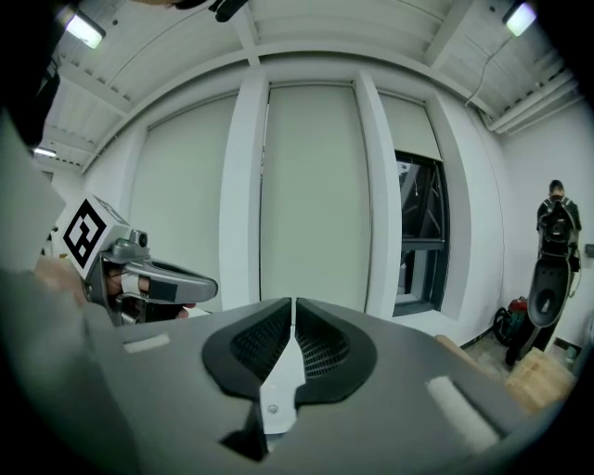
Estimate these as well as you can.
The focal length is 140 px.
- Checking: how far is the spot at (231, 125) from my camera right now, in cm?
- Roughly 76.8 cm
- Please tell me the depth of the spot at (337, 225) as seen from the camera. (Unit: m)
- Roughly 0.879 m
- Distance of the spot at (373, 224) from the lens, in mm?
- Roughly 845 mm
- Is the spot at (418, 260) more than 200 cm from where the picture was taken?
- Nope
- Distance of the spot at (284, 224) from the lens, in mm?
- Roughly 897 mm
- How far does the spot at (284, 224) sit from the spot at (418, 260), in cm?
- Roughly 129.3 cm
